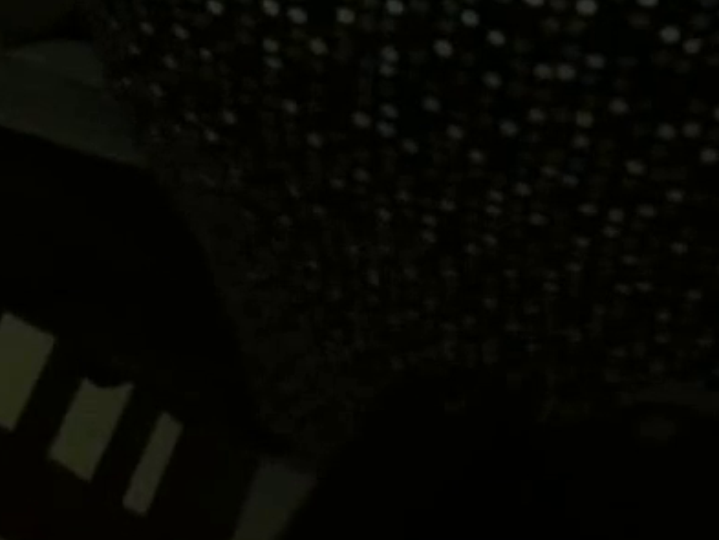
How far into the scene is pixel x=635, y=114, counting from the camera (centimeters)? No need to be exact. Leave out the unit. 31
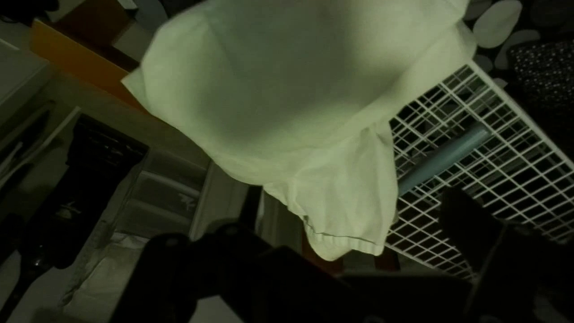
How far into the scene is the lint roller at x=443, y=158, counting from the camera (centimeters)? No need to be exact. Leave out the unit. 34
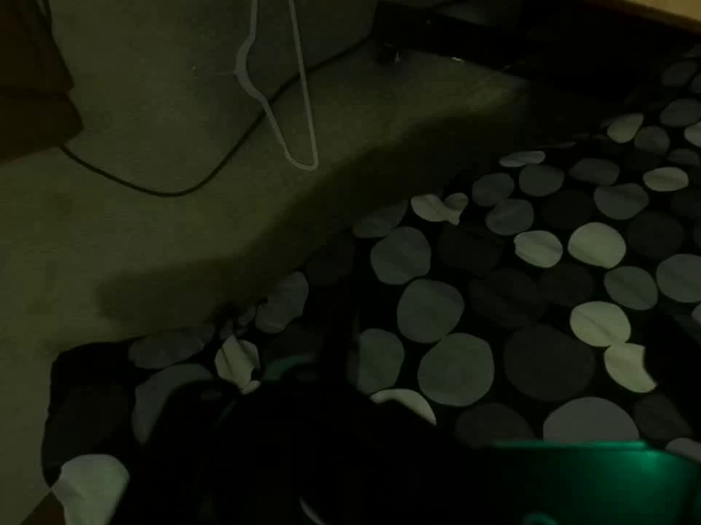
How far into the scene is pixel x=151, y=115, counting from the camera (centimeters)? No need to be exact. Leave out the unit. 115
